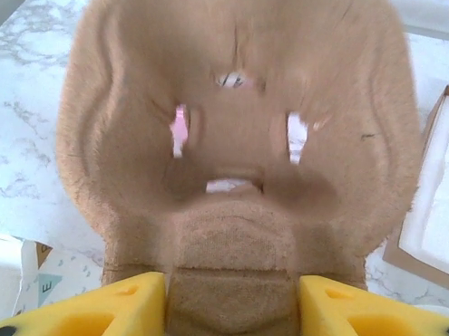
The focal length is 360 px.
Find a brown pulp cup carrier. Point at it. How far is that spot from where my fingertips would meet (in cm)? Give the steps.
Where the fingertips would meet: at (232, 289), depth ≈ 9.3 cm
Brown pulp cup carrier: at (239, 97), depth ≈ 14.0 cm
Forward = object depth − fingertip depth = 14.0 − 9.3 = 4.7 cm
Right of the fingertips ≈ 0.3 cm
Down from the fingertips ≈ -5.8 cm
Straight-line distance = √(forward² + right² + down²) = √(4.7² + 0.3² + (-5.8)²) = 7.5 cm
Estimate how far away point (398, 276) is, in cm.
37.1
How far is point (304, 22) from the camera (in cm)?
12.0
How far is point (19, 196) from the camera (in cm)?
48.4
